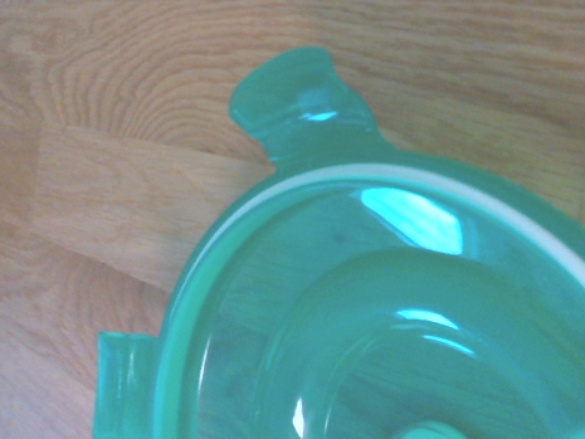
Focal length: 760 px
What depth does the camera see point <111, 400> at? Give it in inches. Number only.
9.1

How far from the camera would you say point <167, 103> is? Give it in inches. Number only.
10.5

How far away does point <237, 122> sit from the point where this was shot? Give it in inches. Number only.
9.3

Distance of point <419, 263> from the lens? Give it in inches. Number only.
7.1

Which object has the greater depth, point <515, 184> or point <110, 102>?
point <110, 102>

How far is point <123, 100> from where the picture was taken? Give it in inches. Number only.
11.3

